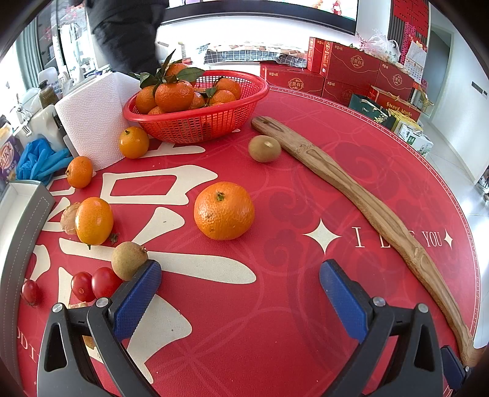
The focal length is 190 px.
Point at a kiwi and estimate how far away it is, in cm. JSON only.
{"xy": [265, 149], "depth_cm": 15.5}
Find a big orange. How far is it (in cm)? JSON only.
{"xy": [223, 210], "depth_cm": 10.7}
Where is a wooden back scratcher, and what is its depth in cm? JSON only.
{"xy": [361, 201], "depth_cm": 13.6}
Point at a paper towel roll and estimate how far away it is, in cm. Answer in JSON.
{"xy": [91, 122], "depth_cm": 13.1}
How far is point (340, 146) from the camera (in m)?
0.194
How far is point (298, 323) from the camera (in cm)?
9.3
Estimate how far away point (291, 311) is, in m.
0.098
